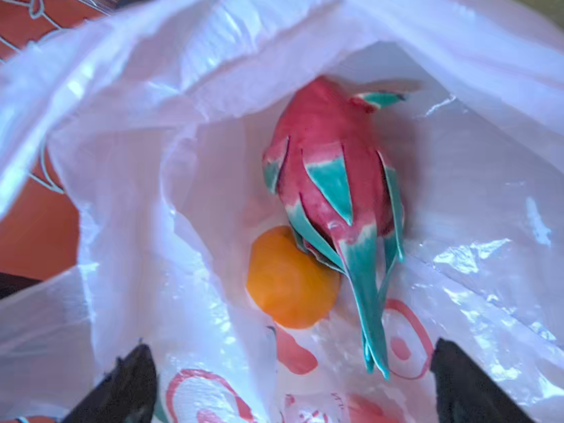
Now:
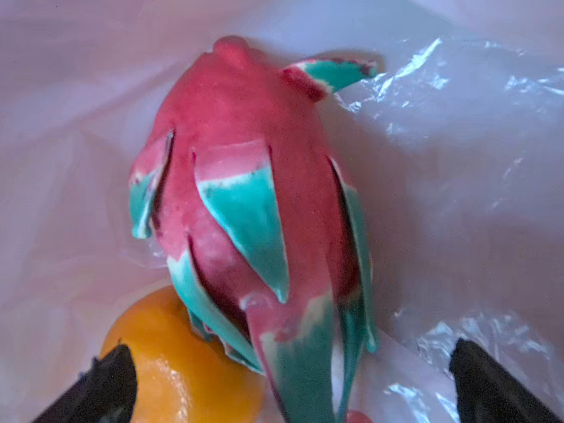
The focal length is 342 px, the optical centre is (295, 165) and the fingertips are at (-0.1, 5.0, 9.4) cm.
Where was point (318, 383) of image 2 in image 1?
[368, 267]
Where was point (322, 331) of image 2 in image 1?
[370, 241]
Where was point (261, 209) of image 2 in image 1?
[338, 178]
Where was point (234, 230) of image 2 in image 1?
[324, 189]
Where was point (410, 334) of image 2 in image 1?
[429, 257]
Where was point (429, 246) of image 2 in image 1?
[441, 204]
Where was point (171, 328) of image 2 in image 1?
[285, 245]
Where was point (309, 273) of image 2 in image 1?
[364, 212]
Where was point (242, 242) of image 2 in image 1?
[328, 195]
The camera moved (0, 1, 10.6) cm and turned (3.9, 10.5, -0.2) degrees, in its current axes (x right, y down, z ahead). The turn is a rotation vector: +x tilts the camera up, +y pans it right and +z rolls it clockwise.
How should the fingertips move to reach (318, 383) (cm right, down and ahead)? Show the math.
Match in image 1: (368, 267)
Lens distortion: small
Without the rotation = (368, 267) rotated by (-3.9, -10.5, 0.2) degrees = (305, 291)
Parallax in y = 291 - 383 = -92 px
Pixels from centre = 291 - 165 = 126 px
Depth = (focal length × move down - pixels from centre × move ahead) / parallax = (342 × 1 - 126 × 10.6) / (-92) = (342 - 1335.6) / (-92) = -993.6 / (-92) = 10.8 cm
Right of the camera ≈ 0.7 cm
Down from the camera ≈ 6.5 cm
From the fingertips = (right, down, depth) - fingertips = (0.7, 6.5, 10.8) - (-0.1, 5.0, 9.4) = (0.8, 1.5, 1.4) cm
Between the fingers? no
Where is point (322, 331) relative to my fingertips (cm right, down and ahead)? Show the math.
Match in image 1: (370, 241)
Lens distortion: small
Without the rotation = (370, 241) rotated by (-3.9, -10.5, 0.2) degrees = (307, 264)
Parallax in y = 264 - 331 = -67 px
Pixels from centre = 264 - 165 = 99 px
Depth = (focal length × move down - pixels from centre × move ahead) / parallax = (342 × 1 - 99 × 10.6) / (-67) = (342 - 1049.4) / (-67) = -707.4 / (-67) = 10.6 cm
Right of the camera ≈ 0.8 cm
Down from the camera ≈ 4.8 cm
From the fingertips = (right, down, depth) - fingertips = (0.8, 4.8, 10.6) - (-0.1, 5.0, 9.4) = (0.9, -0.2, 1.2) cm
Between the fingers? maybe
